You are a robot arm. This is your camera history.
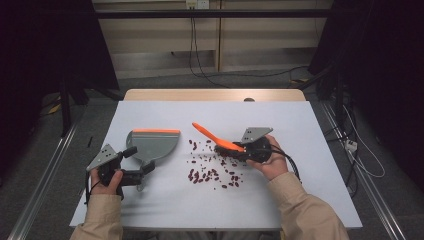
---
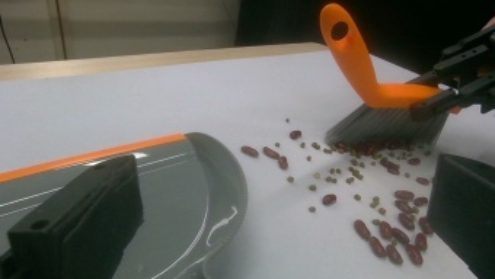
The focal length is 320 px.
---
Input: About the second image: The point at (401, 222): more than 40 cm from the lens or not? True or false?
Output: False.
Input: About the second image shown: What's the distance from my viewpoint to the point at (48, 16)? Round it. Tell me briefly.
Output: It's 122 cm away.
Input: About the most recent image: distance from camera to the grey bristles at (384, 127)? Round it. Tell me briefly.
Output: Looks like 33 cm.
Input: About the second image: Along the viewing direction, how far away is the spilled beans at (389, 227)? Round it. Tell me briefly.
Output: 24 cm.
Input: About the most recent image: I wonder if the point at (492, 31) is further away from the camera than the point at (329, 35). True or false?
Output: True.
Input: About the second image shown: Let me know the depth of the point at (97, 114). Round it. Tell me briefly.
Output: Close to 30 cm.
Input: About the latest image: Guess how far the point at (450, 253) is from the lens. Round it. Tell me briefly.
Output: Around 22 cm.
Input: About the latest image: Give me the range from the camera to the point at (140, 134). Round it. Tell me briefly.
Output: I'd estimate 29 cm.
